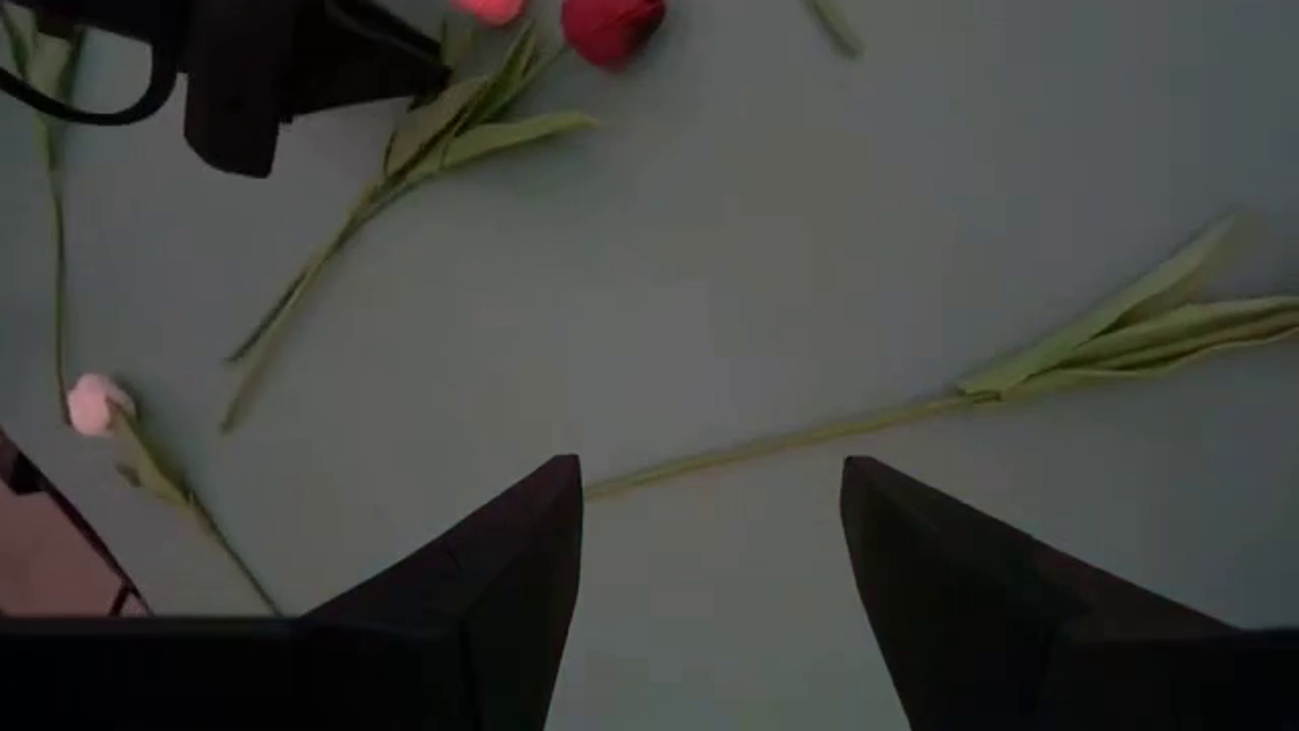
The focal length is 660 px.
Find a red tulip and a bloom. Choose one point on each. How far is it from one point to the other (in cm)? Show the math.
Red tulip: at (605, 43), depth ≈ 27.2 cm
Bloom: at (96, 394), depth ≈ 43.0 cm
Gap across the image ≈ 37.8 cm
Depth gap = 43.0 - 27.2 = 15.8 cm
Straight-line distance = sqrt(gap across the image^2 + depth gap^2) = sqrt(37.8^2 + 15.8^2) = 41.0 cm
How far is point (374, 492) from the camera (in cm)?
35.8
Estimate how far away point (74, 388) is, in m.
0.436
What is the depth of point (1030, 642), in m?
0.061
